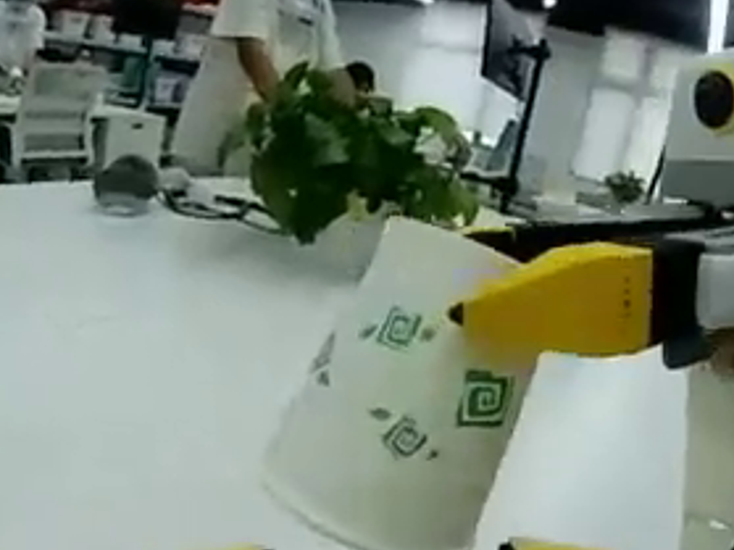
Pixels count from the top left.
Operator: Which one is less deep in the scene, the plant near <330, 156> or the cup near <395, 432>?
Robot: The cup.
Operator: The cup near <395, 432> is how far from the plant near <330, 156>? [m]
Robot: Approx. 0.622 m.
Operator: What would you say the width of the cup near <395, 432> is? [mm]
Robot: Approx. 54 mm.
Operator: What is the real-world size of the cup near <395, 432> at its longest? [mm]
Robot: Approx. 80 mm.
